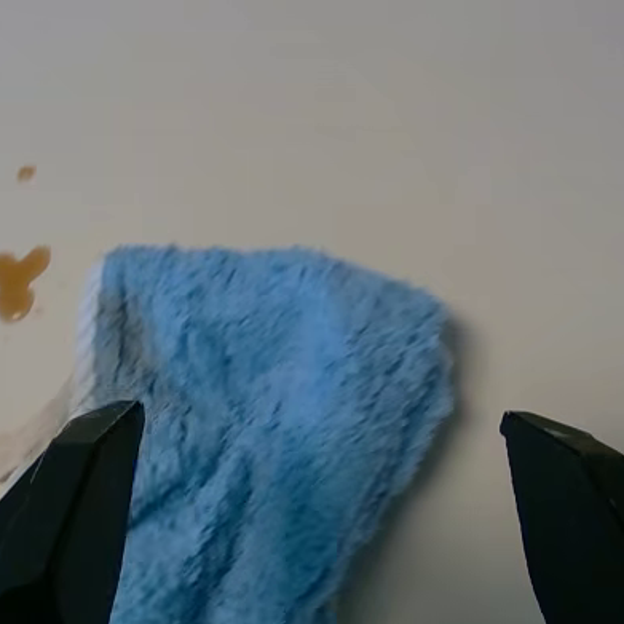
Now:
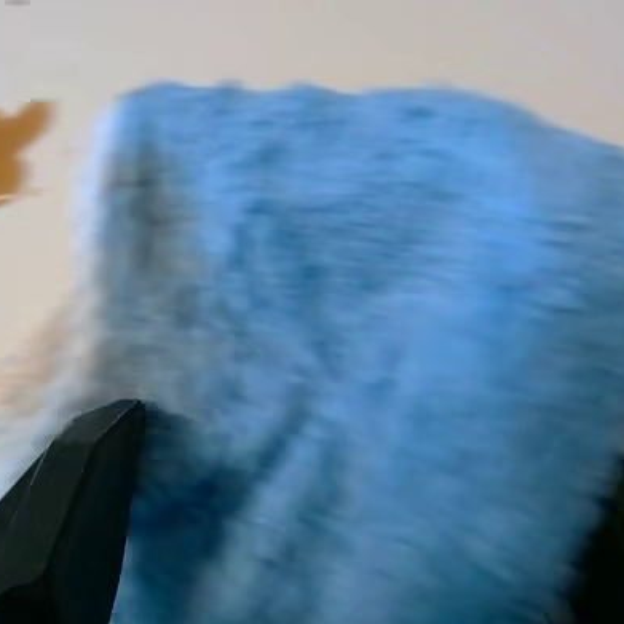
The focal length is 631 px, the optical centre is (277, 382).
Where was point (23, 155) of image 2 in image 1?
[28, 286]
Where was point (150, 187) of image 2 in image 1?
[125, 311]
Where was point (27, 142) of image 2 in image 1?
[32, 278]
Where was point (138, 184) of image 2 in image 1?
[118, 310]
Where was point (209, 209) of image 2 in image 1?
[156, 327]
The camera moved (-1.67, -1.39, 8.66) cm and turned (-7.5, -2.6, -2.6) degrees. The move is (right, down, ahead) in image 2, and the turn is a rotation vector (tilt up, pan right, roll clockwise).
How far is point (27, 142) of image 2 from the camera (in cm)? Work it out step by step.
Match in image 1: (32, 278)
Lens distortion: small
Without the rotation = (32, 278) rotated by (7.5, 2.6, 2.6) degrees = (64, 183)
Parallax in y = 183 − 142 = 41 px
Pixels from centre = 183 − 382 = -199 px
Depth = (focal length × move down − pixels from centre × move ahead) / parallax = (631 × (-1.39) − (-199) × 8.66) / 41 = (-877.09 − (-1723.34)) / 41 = 846.25 / 41 = 20.6 cm
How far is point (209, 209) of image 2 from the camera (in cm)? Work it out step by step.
Match in image 1: (156, 327)
Lens distortion: small
Without the rotation = (156, 327) rotated by (7.5, 2.6, 2.6) degrees = (188, 238)
Parallax in y = 238 − 209 = 29 px
Pixels from centre = 238 − 382 = -144 px
Depth = (focal length × move down − pixels from centre × move ahead) / parallax = (631 × (-1.39) − (-144) × 8.66) / 29 = (-877.09 − (-1247.04)) / 29 = 369.95 / 29 = 12.8 cm
